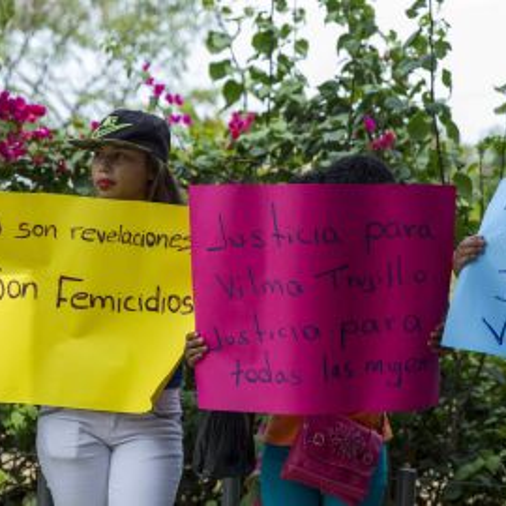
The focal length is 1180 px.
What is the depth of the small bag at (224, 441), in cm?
303.1
